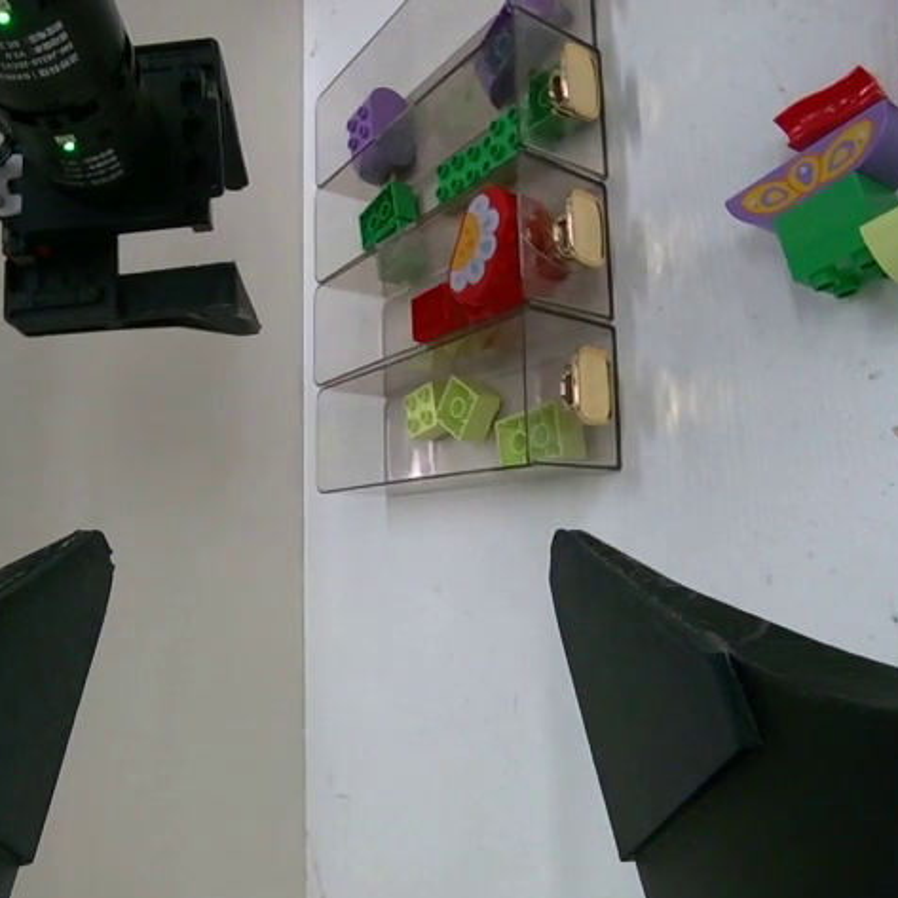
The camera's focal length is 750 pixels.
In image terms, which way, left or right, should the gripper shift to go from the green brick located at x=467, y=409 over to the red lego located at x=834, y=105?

right

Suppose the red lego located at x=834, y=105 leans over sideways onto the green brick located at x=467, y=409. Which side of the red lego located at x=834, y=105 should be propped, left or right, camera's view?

left

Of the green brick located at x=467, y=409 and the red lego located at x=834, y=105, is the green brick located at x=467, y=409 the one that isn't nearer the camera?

yes

